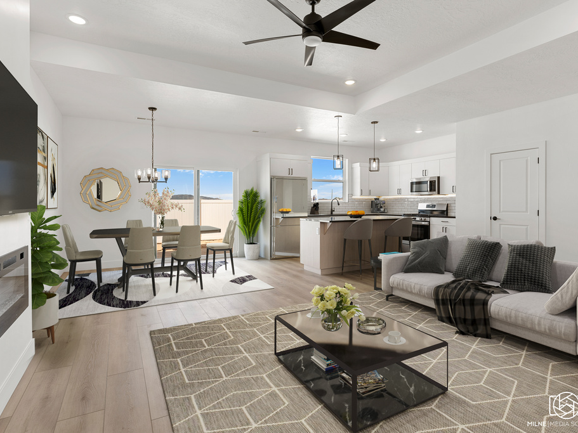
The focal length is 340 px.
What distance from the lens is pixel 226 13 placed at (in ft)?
10.1

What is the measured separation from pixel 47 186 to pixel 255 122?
3.27 m

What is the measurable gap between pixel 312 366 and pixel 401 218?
3.83 m

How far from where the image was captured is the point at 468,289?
9.95 ft

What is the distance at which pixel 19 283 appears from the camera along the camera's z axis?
7.24 ft

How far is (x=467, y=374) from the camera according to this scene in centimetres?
227

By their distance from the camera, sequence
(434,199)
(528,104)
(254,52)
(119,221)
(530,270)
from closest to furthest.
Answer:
(530,270)
(254,52)
(528,104)
(119,221)
(434,199)

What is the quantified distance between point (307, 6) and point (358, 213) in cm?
400

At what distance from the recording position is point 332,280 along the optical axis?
201 inches

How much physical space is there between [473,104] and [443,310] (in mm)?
3311

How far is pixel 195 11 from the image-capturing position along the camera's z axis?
3025 mm

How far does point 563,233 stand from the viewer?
4.61m

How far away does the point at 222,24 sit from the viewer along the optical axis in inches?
128

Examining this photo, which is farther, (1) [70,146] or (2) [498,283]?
(1) [70,146]

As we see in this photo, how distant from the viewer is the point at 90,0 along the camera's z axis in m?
2.88

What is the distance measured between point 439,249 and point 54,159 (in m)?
5.36

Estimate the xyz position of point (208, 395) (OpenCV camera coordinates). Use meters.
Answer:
(-0.49, 1.10, 2.05)

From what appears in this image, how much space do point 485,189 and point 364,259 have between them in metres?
2.28

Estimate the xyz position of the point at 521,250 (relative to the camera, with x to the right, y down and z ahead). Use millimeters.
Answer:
(2190, 323, 3162)

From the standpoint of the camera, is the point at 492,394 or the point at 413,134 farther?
the point at 413,134

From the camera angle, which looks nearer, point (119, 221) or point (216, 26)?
point (216, 26)

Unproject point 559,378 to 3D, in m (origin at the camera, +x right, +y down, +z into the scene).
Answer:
(1.79, 1.07, 2.22)

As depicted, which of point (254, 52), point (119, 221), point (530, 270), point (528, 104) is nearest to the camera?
point (530, 270)
